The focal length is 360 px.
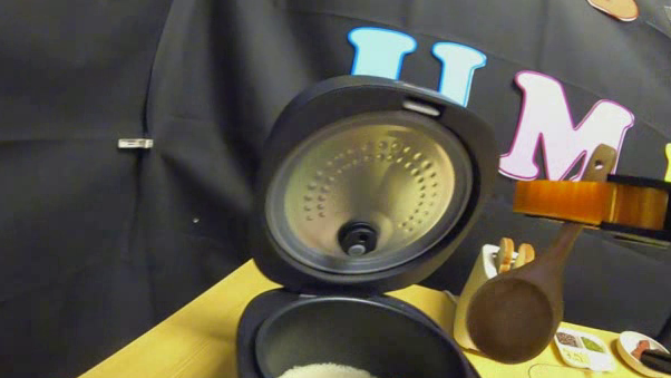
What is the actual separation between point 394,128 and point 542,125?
65.0 cm

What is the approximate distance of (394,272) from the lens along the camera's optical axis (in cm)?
38.0

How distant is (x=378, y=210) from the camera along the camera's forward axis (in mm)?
351

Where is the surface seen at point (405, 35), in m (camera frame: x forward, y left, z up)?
(0.781, -0.174, 0.425)

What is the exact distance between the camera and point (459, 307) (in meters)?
0.65

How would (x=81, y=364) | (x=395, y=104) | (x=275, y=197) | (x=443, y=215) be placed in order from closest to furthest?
(x=395, y=104) → (x=275, y=197) → (x=443, y=215) → (x=81, y=364)

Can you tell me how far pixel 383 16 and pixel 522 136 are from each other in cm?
46.1

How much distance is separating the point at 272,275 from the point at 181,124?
64.1 cm

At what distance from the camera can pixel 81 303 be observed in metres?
0.67

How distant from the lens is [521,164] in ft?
2.50

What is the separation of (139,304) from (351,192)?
87.2 cm

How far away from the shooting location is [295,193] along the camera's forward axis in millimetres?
319

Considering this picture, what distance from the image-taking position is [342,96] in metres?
0.26

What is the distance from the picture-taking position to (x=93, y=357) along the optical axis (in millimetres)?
697

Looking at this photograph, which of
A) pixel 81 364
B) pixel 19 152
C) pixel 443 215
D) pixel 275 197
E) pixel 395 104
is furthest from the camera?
pixel 81 364

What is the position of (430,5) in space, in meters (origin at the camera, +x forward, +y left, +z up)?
(0.758, -0.246, 0.524)

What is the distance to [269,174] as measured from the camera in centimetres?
29.1

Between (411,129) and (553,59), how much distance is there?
718mm

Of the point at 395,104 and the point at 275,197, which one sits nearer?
the point at 395,104

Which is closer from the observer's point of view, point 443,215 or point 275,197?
point 275,197

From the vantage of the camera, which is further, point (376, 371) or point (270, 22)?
point (270, 22)

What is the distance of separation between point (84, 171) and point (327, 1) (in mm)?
745

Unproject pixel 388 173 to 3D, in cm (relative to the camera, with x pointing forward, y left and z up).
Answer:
(32.7, -4.9, 1.7)
